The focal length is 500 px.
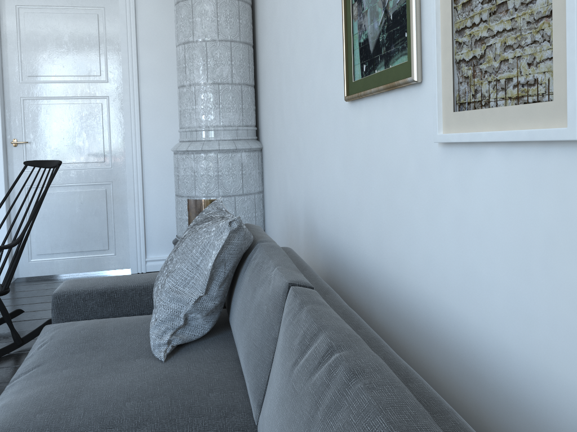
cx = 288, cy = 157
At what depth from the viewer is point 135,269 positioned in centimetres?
414

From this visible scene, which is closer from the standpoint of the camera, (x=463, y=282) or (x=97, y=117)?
(x=463, y=282)

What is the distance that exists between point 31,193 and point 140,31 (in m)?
1.60

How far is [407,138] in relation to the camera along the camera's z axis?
134 cm

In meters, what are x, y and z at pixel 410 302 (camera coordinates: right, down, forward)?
(0.34, 0.40, 1.37)

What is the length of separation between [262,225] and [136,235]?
1114 mm

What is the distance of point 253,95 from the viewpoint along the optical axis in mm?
3865

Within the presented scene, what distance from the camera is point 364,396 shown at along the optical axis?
725mm

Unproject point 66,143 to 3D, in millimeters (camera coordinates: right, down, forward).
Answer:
(-1824, -109, 4083)

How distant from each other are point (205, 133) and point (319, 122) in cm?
161

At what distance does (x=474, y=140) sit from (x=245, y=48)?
9.70ft

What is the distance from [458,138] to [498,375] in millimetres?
480

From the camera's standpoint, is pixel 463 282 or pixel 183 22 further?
pixel 183 22

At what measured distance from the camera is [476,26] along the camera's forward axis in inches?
39.6

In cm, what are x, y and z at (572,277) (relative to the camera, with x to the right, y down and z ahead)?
(45, 19, 78)

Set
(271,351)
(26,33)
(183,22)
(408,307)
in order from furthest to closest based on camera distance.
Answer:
(26,33) > (183,22) > (408,307) > (271,351)

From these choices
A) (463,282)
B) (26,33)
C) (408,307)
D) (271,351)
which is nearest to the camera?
(463,282)

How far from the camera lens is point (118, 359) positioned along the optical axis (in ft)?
5.32

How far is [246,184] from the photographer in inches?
145

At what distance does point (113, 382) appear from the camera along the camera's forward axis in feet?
4.79

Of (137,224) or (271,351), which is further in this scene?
(137,224)

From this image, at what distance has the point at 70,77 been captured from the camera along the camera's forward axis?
4.08 meters

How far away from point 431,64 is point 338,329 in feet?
2.15
